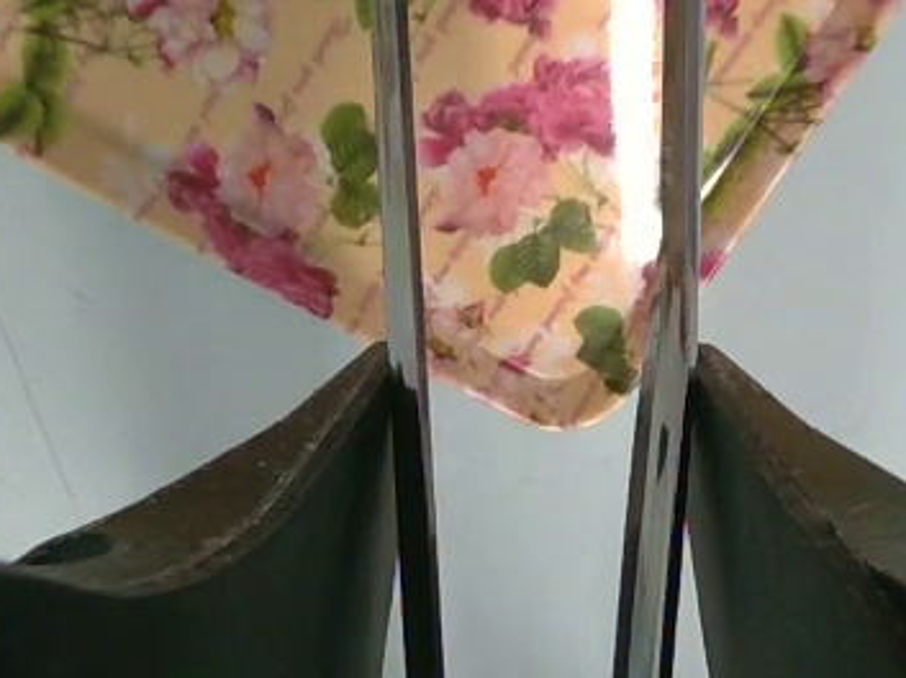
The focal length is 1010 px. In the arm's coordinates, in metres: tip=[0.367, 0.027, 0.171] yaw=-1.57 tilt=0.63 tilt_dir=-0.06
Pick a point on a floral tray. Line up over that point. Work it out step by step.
Floral tray: at (165, 34)
Spot straight below the gripper: (523, 177)
Offset right in the image ≈ -0.099 m
Offset up in the image ≈ 0.042 m
Image right, in the arm's axes = (cos(yaw), sin(yaw)) = (cos(-1.57), sin(-1.57)) = (0.001, -1.000)
Image up, in the arm's axes = (-sin(yaw), cos(yaw)) = (1.000, 0.001)
Move = offset right × image right + offset up × image up = -0.099 × (0.001, -1.000) + 0.042 × (1.000, 0.001) = (0.042, 0.099) m
Goal = tip + move = (0.367, 0.027) + (0.042, 0.099) = (0.409, 0.126) m
Length of the move = √(0.042² + 0.099²) = 0.108 m
Lined up before moving (within 0.02 m)? 0.108 ≥ 0.02, so no
